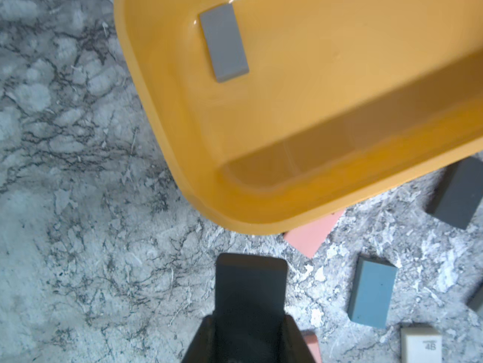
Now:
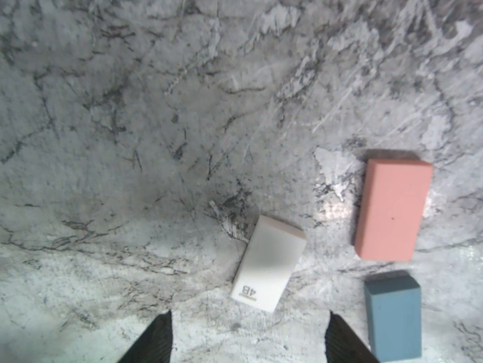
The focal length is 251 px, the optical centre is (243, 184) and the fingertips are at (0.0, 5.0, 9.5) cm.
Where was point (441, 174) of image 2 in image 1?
[330, 340]
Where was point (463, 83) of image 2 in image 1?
[320, 291]
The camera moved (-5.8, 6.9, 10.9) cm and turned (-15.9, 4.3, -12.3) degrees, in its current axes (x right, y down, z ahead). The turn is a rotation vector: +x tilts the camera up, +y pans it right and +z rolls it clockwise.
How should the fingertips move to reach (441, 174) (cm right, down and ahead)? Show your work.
Match in image 1: (330, 340)
Lens distortion: small
Without the rotation = (330, 340) rotated by (15.9, -4.3, 12.3) degrees = (277, 265)
Disparity in x = 277 - 441 = -164 px
Pixels from centre = 277 - 243 = 34 px
Depth = (focal length × move right - pixels from centre × move ahead) / disparity = (251 × (-5.8) - 34 × 10.9) / (-164) = (-1455.8 - 370.6) / (-164) = -1826.4 / (-164) = 11.1 cm
Right of the camera = (x - centre x) × depth / focal length = (441 - 243) × 11.1 / 251 = 8.8 cm
Down from the camera = (y - centre y) × depth / focal length = (174 - 184) × 11.1 / 251 = -0.4 cm
From the fingertips = (right, down, depth) - fingertips = (8.8, -0.4, 11.1) - (0.0, 5.0, 9.5) = (8.8, -5.4, 1.6) cm
Would the fingertips close on that exact spot? no
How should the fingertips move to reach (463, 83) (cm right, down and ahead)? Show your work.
Match in image 1: (320, 291)
Lens distortion: small
Without the rotation = (320, 291) rotated by (15.9, -4.3, 12.3) degrees = (280, 225)
Disparity in x = 280 - 463 = -183 px
Pixels from centre = 280 - 243 = 37 px
Depth = (focal length × move right - pixels from centre × move ahead) / disparity = (251 × (-5.8) - 37 × 10.9) / (-183) = (-1455.8 - 403.3) / (-183) = -1859.1 / (-183) = 10.2 cm
Right of the camera ≈ 8.9 cm
Down from the camera ≈ -3.9 cm
From the fingertips = (right, down, depth) - fingertips = (8.9, -3.9, 10.2) - (0.0, 5.0, 9.5) = (8.9, -8.9, 0.7) cm
Would the fingertips close on that exact spot? no
